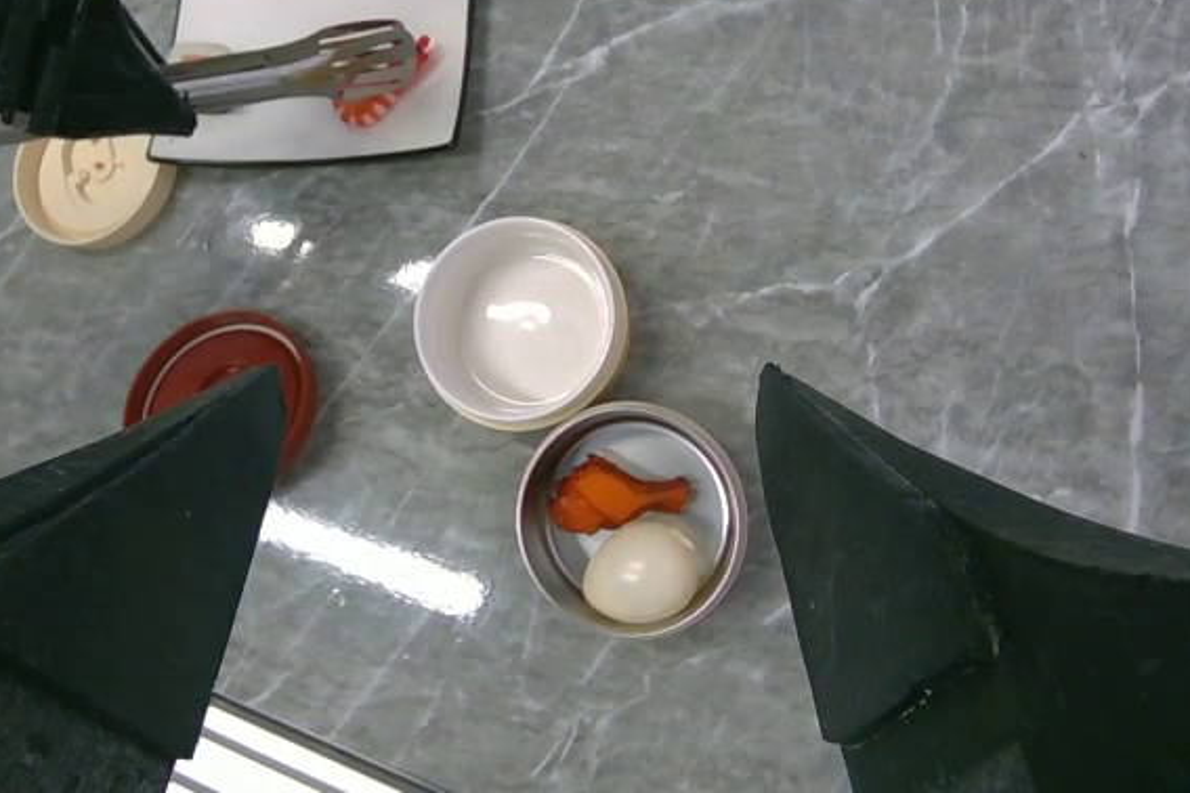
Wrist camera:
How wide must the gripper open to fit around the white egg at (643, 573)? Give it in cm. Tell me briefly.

Approximately 5.6 centimeters.

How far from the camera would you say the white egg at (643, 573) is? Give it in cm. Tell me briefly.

Depth: 40.5 centimeters.

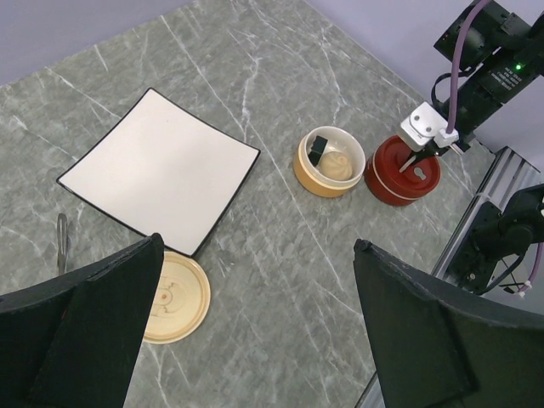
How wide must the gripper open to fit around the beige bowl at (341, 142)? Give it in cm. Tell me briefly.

Approximately 11.3 centimeters.

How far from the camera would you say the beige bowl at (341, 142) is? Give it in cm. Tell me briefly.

Depth: 58.0 centimeters.

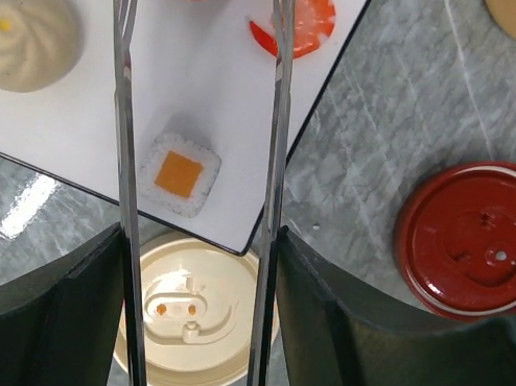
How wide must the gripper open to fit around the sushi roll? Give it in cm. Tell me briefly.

Approximately 3.9 centimeters.

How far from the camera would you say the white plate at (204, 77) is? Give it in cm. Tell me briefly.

Depth: 24.0 centimeters.

